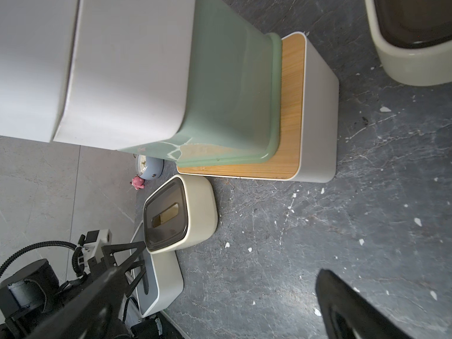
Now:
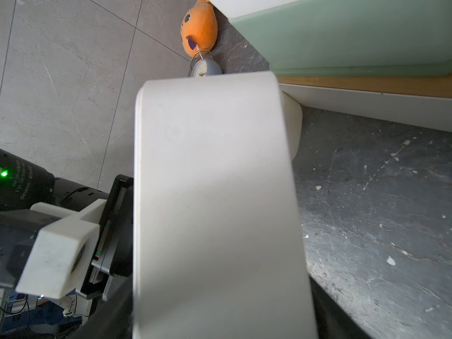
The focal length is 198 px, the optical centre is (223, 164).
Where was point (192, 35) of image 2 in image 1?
hidden
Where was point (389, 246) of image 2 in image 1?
[311, 297]
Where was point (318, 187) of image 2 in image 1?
[250, 249]
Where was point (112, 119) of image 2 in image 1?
[70, 225]
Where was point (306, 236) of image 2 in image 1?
[253, 303]
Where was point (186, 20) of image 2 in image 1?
hidden
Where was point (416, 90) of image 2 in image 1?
[256, 173]
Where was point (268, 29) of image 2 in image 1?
[140, 152]
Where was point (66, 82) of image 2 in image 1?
[16, 206]
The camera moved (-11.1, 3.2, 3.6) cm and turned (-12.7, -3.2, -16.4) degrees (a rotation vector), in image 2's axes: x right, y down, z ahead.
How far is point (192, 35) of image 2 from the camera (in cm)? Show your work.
In image 1: hidden, so can't triangulate
Depth by eye ≈ 51.3 cm
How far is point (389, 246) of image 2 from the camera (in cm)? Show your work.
In image 1: (311, 297)
Lens distortion: small, but non-square pixels can throw off triangulation
Depth by eye ≈ 23.2 cm
